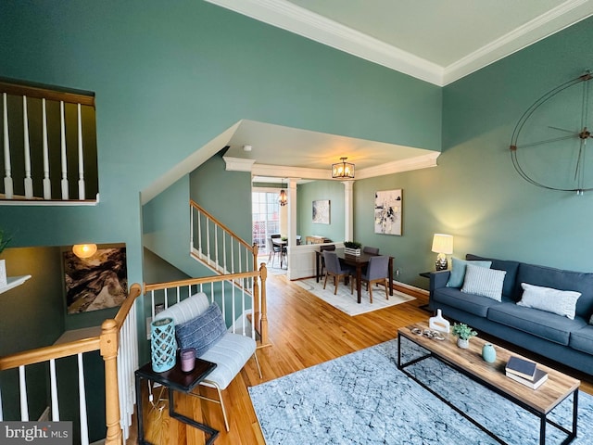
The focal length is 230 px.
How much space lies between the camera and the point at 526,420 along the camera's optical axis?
72.1 inches

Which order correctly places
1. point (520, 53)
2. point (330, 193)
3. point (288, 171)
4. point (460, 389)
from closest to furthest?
point (460, 389)
point (520, 53)
point (288, 171)
point (330, 193)

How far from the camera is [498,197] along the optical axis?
11.5 ft

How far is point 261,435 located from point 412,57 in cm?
490

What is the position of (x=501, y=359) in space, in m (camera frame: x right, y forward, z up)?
(1.69, 1.93, -1.12)

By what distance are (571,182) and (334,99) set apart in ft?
9.91

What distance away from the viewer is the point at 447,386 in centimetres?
221

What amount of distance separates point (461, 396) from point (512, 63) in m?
4.25

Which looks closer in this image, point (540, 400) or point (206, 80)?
point (540, 400)

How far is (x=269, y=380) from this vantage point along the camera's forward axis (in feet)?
7.61

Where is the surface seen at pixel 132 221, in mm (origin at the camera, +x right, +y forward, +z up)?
(-1450, 2068, 12)

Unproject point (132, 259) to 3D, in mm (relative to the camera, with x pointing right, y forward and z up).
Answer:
(-1471, 2100, -327)

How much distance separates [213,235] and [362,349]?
297cm

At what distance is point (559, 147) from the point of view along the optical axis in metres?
2.91

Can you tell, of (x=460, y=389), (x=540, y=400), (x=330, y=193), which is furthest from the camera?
(x=330, y=193)

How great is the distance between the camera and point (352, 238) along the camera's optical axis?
6.35 meters

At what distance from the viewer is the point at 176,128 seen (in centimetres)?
222

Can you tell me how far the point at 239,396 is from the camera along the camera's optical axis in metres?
2.12

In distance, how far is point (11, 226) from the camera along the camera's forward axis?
1.76 m

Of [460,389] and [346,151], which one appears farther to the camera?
[346,151]

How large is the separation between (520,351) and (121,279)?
5.46 meters

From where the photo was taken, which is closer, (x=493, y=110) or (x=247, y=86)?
(x=247, y=86)

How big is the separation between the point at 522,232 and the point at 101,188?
196 inches
